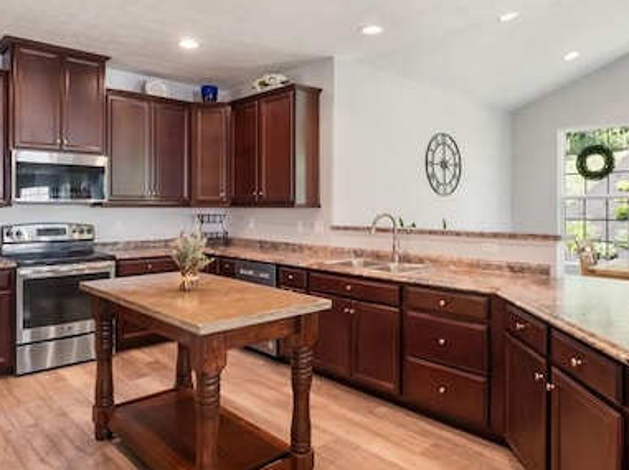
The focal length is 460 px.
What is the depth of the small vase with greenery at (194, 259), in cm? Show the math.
Endpoints: (181, 231), (193, 289)
Actual span ≈ 33.3 cm
Apparent span = √((193 - 181)² + (289 - 231)²) = 59 px
Distance = focal length · actual span / apparent span = 460 · 33.3 / 59 = 259.6 cm
